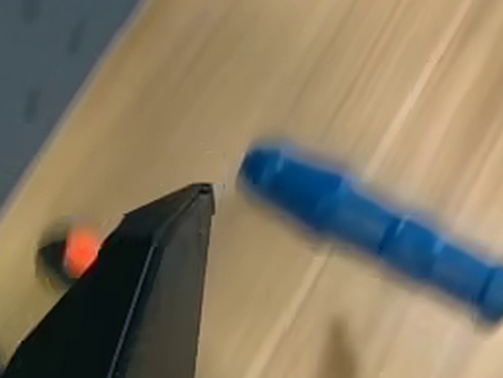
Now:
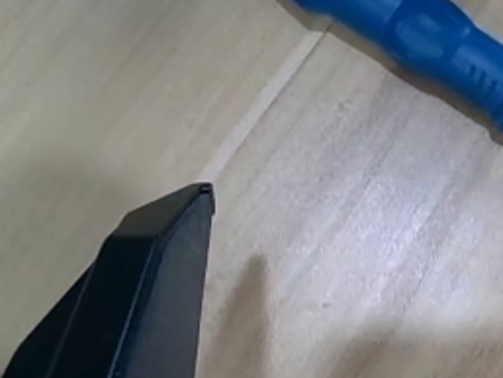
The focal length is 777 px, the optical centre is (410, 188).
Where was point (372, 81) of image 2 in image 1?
[369, 296]
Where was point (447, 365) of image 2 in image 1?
out of view
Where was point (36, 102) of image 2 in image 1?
hidden
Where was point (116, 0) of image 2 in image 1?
hidden
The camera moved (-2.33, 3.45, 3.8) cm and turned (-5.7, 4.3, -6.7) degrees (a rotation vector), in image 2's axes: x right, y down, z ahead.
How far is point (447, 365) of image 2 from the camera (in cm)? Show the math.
Same point in image 1: out of view, so can't triangulate
Depth by eye ≈ 17.8 cm
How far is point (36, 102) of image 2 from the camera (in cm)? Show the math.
Same point in image 1: hidden, so can't triangulate
Depth by eye ≈ 19.0 cm
